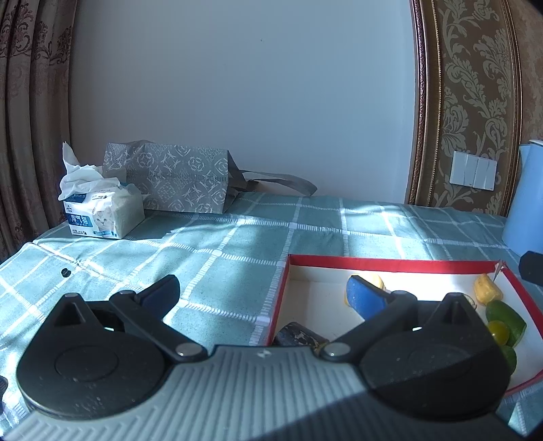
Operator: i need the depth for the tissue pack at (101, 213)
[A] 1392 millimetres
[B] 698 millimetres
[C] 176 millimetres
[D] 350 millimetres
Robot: [D] 350 millimetres
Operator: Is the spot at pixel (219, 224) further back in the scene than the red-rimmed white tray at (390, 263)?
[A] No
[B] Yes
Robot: [B] Yes
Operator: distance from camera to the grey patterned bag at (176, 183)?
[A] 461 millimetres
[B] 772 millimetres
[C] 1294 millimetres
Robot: [A] 461 millimetres
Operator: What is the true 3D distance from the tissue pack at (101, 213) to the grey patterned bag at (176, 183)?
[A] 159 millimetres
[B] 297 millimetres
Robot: [A] 159 millimetres
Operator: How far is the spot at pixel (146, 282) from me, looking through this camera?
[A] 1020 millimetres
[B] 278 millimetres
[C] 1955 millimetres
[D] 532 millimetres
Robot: [B] 278 millimetres
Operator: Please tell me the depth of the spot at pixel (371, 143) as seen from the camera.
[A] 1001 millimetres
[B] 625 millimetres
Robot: [B] 625 millimetres
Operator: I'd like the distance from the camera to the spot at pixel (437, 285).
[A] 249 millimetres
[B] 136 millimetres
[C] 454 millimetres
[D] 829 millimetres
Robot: [A] 249 millimetres
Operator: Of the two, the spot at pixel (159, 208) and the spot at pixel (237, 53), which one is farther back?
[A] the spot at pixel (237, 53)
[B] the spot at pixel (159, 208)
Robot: [A] the spot at pixel (237, 53)
